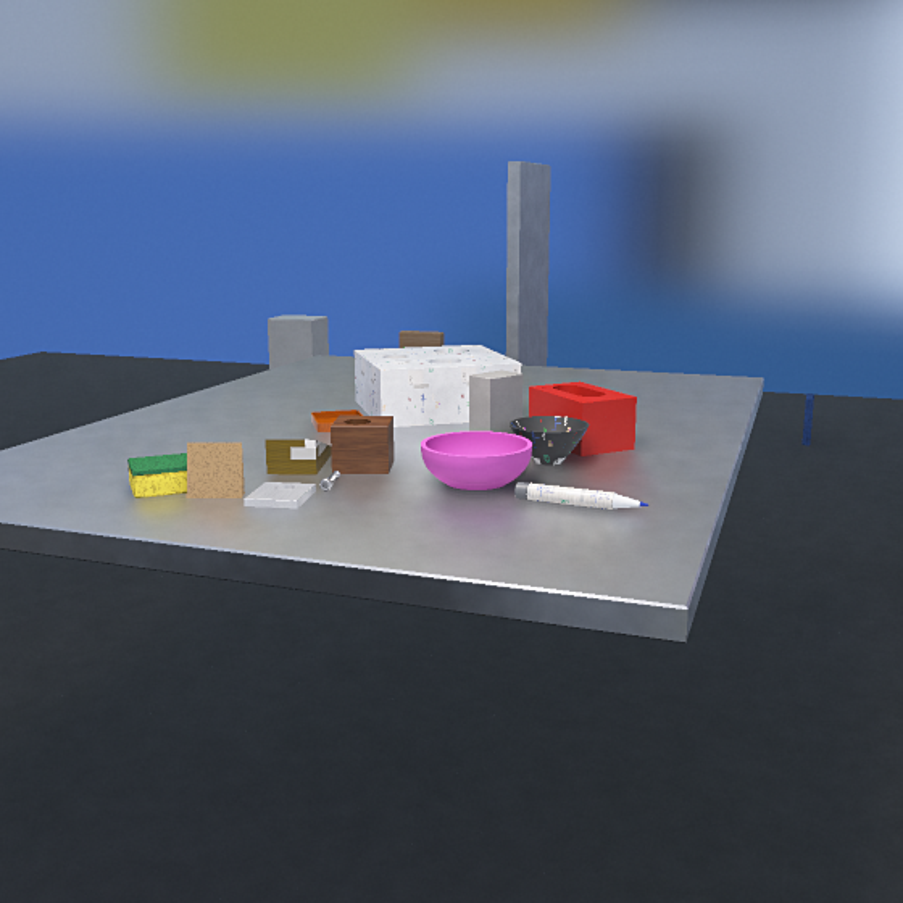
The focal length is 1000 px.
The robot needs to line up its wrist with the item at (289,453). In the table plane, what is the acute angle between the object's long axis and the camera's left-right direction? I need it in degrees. 86
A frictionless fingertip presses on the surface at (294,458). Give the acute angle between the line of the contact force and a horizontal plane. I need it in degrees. 0
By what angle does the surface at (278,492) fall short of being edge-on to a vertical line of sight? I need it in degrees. 87
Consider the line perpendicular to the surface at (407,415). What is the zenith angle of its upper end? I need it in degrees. 90
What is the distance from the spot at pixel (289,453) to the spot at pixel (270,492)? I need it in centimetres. 10
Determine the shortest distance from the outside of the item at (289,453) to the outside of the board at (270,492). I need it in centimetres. 6
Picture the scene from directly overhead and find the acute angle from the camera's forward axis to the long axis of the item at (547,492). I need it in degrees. 66
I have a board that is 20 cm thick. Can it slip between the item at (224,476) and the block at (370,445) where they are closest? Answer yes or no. No
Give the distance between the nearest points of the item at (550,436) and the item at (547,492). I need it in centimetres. 11
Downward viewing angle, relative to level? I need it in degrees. 14
